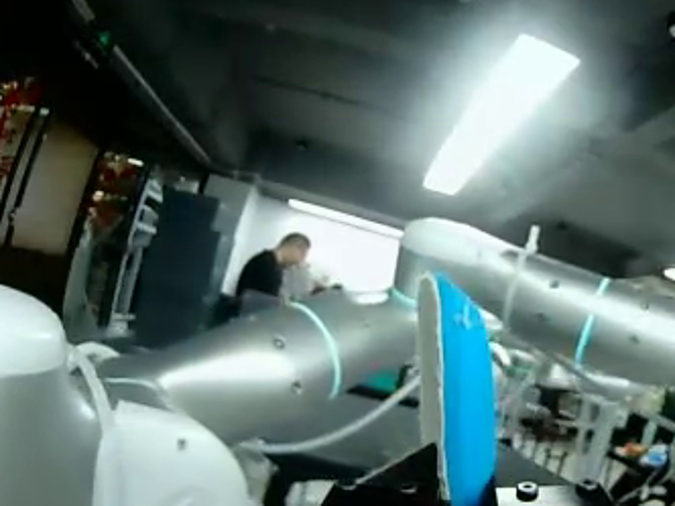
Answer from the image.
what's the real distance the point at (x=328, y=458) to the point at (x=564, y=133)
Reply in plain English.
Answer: The distance separating the point at (x=328, y=458) and the point at (x=564, y=133) is roughly 2.81 m.
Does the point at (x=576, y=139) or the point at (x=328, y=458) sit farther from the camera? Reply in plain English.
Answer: Of the two, the point at (x=576, y=139) and the point at (x=328, y=458), the farther is the point at (x=576, y=139).
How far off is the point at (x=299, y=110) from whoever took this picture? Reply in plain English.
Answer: The point at (x=299, y=110) lies at roughly 4.34 m from the camera.
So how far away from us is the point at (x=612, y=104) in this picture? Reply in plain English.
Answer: The range from the camera to the point at (x=612, y=104) is 2.33 m.
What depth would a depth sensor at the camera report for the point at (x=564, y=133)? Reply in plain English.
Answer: The point at (x=564, y=133) is at a depth of 2.84 m.
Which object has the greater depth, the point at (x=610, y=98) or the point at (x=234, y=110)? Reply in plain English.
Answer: Between the point at (x=610, y=98) and the point at (x=234, y=110), the one lying at greater depth is the point at (x=234, y=110).
